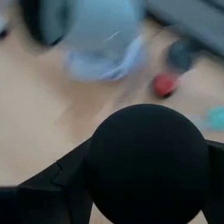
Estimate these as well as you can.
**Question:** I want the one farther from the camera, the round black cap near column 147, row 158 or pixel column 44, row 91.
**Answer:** pixel column 44, row 91

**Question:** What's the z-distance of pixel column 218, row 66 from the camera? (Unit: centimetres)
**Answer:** 39.7 centimetres

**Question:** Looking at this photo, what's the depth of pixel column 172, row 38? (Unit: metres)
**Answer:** 0.416 metres

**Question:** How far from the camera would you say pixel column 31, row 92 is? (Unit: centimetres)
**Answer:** 36.4 centimetres

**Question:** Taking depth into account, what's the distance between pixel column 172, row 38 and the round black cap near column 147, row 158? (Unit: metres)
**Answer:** 0.400 metres

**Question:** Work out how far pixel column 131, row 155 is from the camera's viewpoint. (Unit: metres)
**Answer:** 0.074 metres

